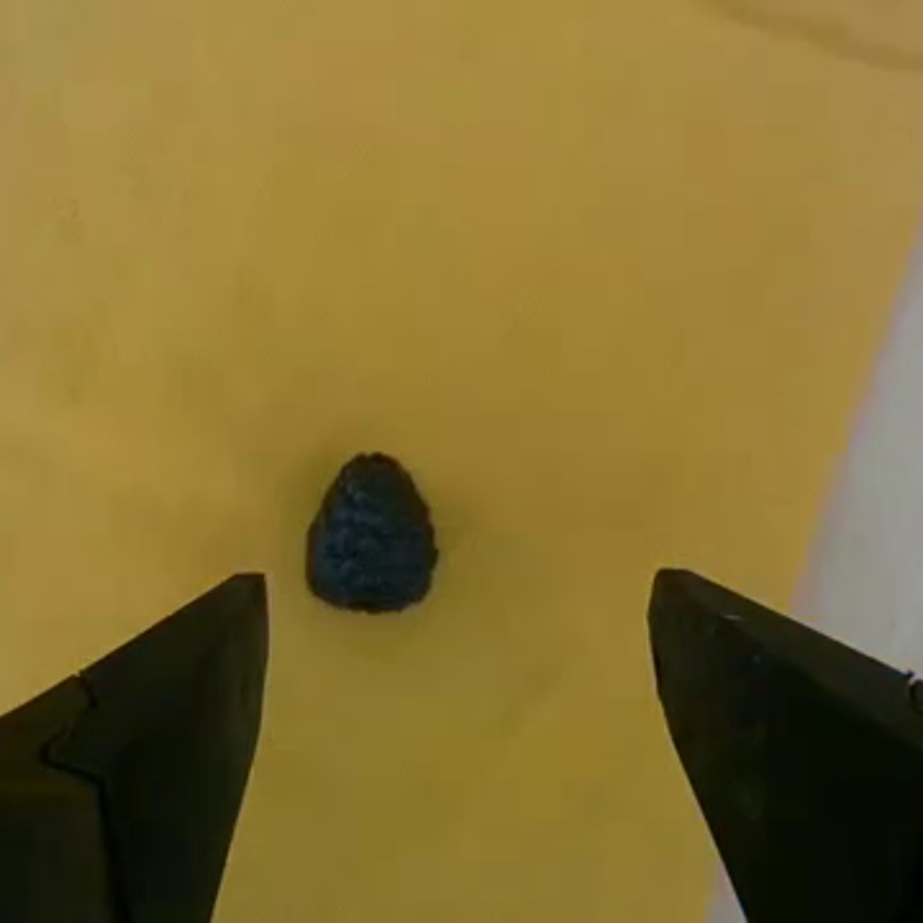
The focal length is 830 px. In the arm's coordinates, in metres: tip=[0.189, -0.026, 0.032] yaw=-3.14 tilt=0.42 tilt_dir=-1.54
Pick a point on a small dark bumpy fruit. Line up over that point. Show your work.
Small dark bumpy fruit: at (370, 555)
Going straight down, the gripper lands at: (426, 594)
Offset right in the picture ≈ -0.010 m
Offset up in the picture ≈ 0.007 m
Picture right, in the arm's axes = (cos(yaw), sin(yaw)) = (cos(-3.14), sin(-3.14)) = (-1.000, -0.002)
Picture up, in the arm's axes = (-sin(yaw), cos(yaw)) = (0.002, -1.000)
Move = offset right · picture right + offset up · picture up = -0.010 · (-1.000, -0.002) + 0.007 · (0.002, -1.000) = (0.010, -0.007) m
Target = tip + move = (0.189, -0.026) + (0.010, -0.007) = (0.199, -0.033) m
Length of the move = √(0.010² + (-0.007)²) = 0.012 m
Already lined up (within 0.02 m)? 0.012 < 0.02, so yes
